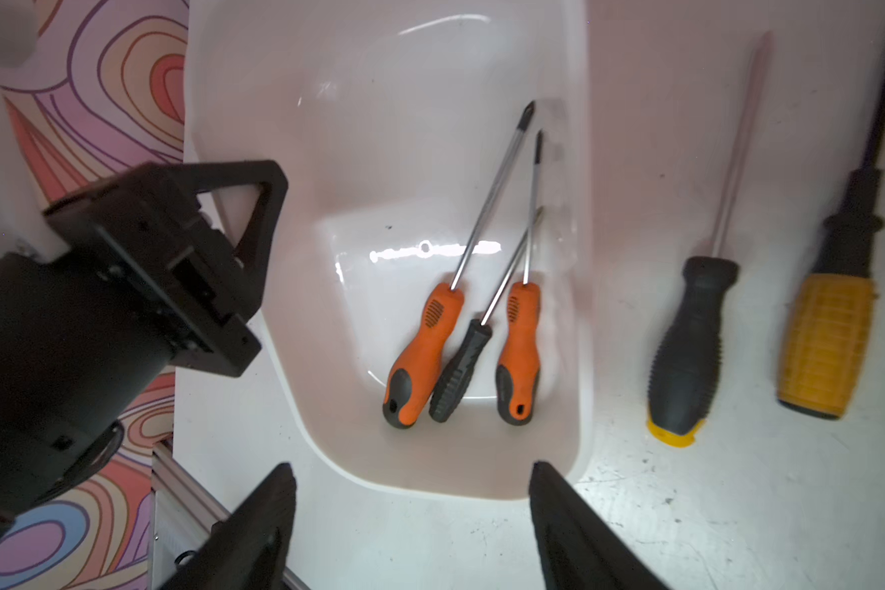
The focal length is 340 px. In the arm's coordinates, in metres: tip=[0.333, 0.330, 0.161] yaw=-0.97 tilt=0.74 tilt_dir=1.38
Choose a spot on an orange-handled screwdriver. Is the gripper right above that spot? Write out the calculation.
Orange-handled screwdriver: at (420, 353)
Going straight down, the gripper lands at: (535, 390)
Offset right in the picture ~ -0.069 m
Offset up in the picture ~ 0.016 m
Picture right, in the arm's axes = (cos(yaw), sin(yaw)) = (cos(-0.97), sin(-0.97)) = (0.565, -0.825)
Picture up, in the arm's axes = (-sin(yaw), cos(yaw)) = (0.825, 0.565)
Move = offset right * picture right + offset up * picture up = -0.069 * (0.565, -0.825) + 0.016 * (0.825, 0.565) = (-0.026, 0.066) m
Goal = tip + move = (0.333, 0.330) + (-0.026, 0.066) = (0.307, 0.396) m
Length of the move = sqrt((-0.026)**2 + 0.066**2) = 0.071 m
Lined up (within 0.02 m)? 0.071 >= 0.02, so no
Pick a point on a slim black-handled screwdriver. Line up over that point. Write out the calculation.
Slim black-handled screwdriver: at (458, 372)
Going straight down, the gripper lands at: (535, 390)
Offset right in the picture ~ -0.048 m
Offset up in the picture ~ 0.005 m
Picture right, in the arm's axes = (cos(yaw), sin(yaw)) = (cos(-0.97), sin(-0.97)) = (0.565, -0.825)
Picture up, in the arm's axes = (-sin(yaw), cos(yaw)) = (0.825, 0.565)
Move = offset right * picture right + offset up * picture up = -0.048 * (0.565, -0.825) + 0.005 * (0.825, 0.565) = (-0.023, 0.042) m
Goal = tip + move = (0.333, 0.330) + (-0.023, 0.042) = (0.310, 0.372) m
Length of the move = sqrt((-0.023)**2 + 0.042**2) = 0.048 m
Lined up already (within 0.02 m)? 0.048 >= 0.02, so no
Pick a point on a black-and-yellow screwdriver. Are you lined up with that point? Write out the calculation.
Black-and-yellow screwdriver: at (686, 348)
Going straight down, the gripper lands at: (535, 390)
Offset right in the picture ~ 0.071 m
Offset up in the picture ~ 0.027 m
Picture right, in the arm's axes = (cos(yaw), sin(yaw)) = (cos(-0.97), sin(-0.97)) = (0.565, -0.825)
Picture up, in the arm's axes = (-sin(yaw), cos(yaw)) = (0.825, 0.565)
Move = offset right * picture right + offset up * picture up = 0.071 * (0.565, -0.825) + 0.027 * (0.825, 0.565) = (0.062, -0.043) m
Goal = tip + move = (0.333, 0.330) + (0.062, -0.043) = (0.395, 0.287) m
Length of the move = sqrt(0.062**2 + (-0.043)**2) = 0.075 m
Lined up (within 0.02 m)? 0.075 >= 0.02, so no
